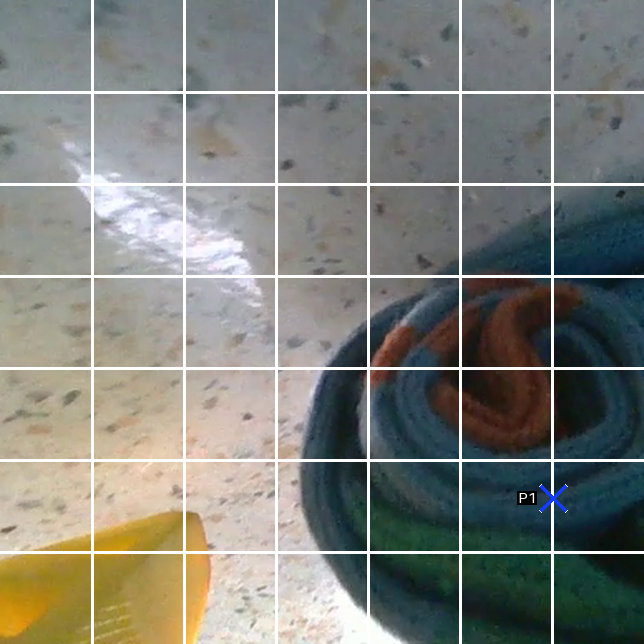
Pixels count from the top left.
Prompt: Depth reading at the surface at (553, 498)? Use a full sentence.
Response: Measured from the camera, the surface at (553, 498) is 2.7 inches away.

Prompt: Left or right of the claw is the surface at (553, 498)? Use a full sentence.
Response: In the photo, the surface at (553, 498) is found to the right of the gripper.

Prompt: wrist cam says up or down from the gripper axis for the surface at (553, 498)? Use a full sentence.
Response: To be aimed dead at the surface at (553, 498), I should move in my camera view up.

